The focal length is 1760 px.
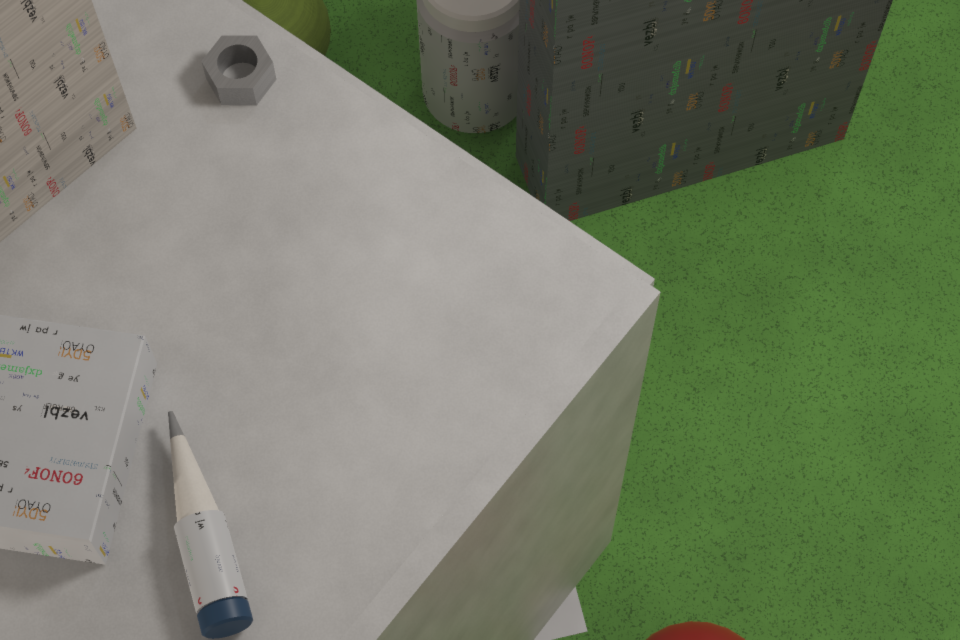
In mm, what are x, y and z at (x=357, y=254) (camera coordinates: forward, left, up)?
(704, 49, 26)

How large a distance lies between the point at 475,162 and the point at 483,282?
5.5 cm

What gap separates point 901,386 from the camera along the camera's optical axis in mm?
1025

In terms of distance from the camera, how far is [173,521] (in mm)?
657

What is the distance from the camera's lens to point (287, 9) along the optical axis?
105.7 cm

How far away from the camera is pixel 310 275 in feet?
2.296

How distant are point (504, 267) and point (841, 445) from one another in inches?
14.89

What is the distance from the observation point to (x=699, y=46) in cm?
93.7

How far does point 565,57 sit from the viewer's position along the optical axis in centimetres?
90.3

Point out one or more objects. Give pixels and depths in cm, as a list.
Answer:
- nut (235, 54): 73.6 cm

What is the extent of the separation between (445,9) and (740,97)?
0.574ft

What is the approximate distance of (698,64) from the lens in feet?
3.128

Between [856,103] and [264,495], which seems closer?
[264,495]

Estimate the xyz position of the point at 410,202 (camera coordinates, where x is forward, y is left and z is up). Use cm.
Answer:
(71.3, 2.8, 4.8)

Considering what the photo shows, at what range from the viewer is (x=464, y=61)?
1020 millimetres

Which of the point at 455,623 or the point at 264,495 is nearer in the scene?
the point at 264,495

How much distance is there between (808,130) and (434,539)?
507 mm

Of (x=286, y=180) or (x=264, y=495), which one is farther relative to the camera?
(x=286, y=180)
